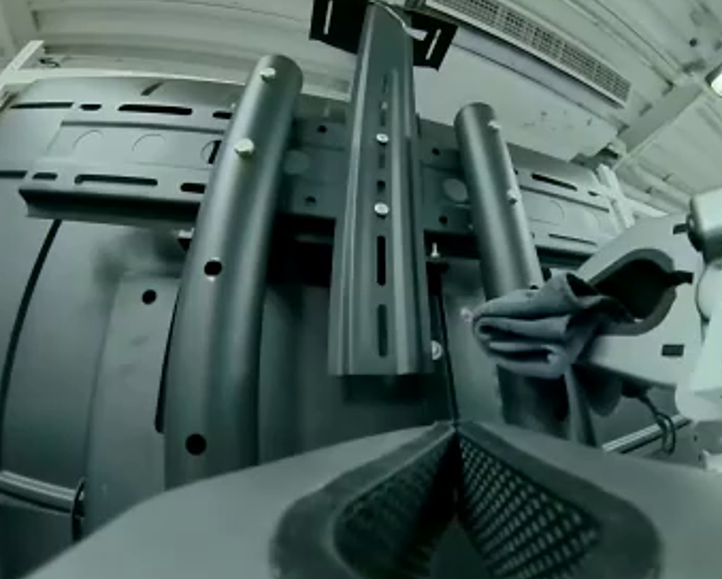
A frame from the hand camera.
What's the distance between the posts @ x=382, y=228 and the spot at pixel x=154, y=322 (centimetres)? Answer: 20.1 centimetres
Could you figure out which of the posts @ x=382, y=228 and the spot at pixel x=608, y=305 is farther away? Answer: the posts @ x=382, y=228
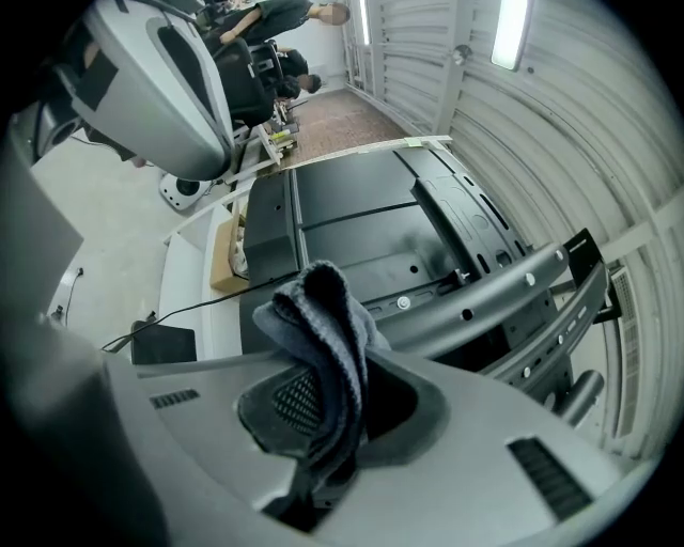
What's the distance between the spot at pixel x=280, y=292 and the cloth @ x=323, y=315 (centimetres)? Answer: 2.7 centimetres
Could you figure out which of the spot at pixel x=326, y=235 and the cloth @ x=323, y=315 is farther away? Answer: the spot at pixel x=326, y=235
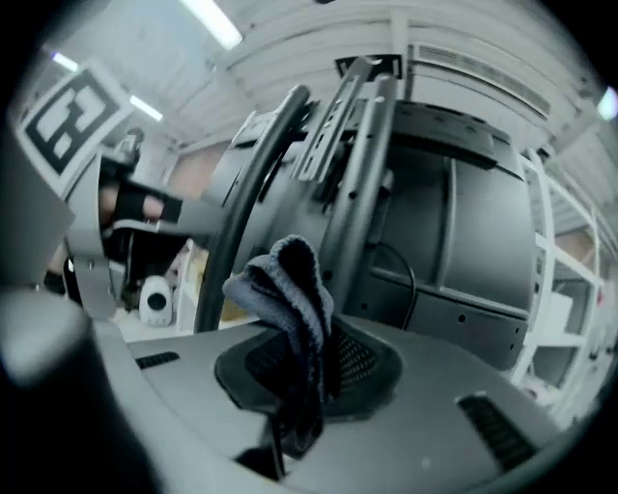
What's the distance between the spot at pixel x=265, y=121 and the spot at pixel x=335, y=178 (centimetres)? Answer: 34.2 centimetres
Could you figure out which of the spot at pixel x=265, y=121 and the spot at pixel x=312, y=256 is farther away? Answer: the spot at pixel x=265, y=121
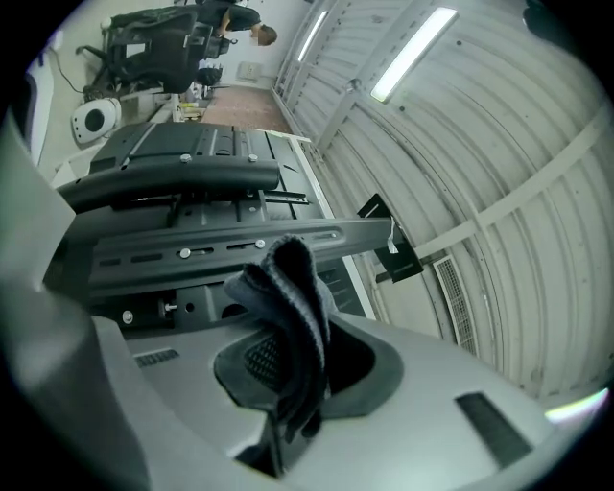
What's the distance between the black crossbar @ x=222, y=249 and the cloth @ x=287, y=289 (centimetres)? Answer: 12.4 centimetres
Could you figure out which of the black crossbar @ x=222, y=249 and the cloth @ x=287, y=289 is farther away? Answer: the black crossbar
